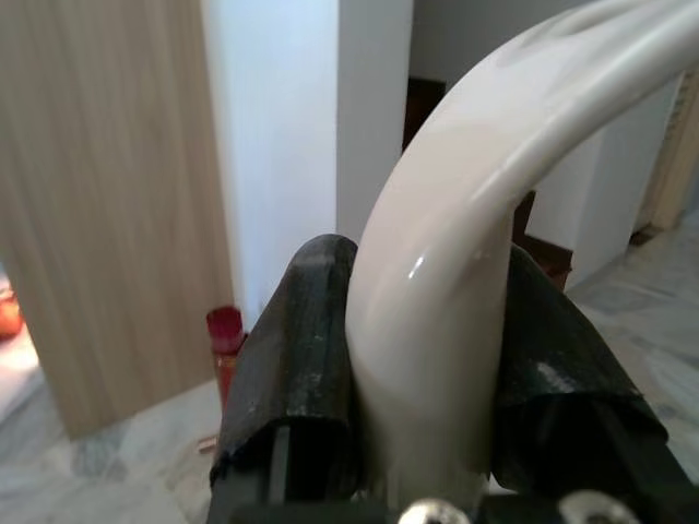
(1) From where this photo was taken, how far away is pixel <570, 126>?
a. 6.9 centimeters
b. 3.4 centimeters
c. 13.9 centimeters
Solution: a.
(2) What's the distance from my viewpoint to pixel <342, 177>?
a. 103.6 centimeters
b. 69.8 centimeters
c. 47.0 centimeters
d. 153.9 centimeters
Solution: b.
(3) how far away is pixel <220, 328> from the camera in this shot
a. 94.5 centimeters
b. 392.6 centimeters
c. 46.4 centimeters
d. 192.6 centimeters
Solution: a.
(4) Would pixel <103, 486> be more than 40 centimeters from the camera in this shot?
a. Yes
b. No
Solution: a.
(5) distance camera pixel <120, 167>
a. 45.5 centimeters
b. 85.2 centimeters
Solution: b.
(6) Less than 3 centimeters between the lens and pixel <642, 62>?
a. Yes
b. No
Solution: b.
